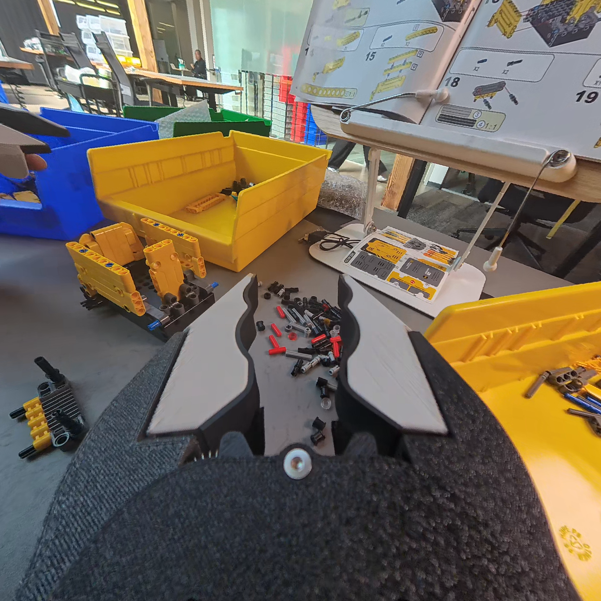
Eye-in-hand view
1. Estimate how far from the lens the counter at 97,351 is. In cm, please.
21.1 centimetres.
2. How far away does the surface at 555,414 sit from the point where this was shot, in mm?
207 millimetres.
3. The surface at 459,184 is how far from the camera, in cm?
337.4 centimetres.
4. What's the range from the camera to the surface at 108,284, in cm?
19.4 centimetres.
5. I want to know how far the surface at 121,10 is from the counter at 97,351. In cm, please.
644.1 centimetres.
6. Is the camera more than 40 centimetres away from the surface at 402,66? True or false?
False.
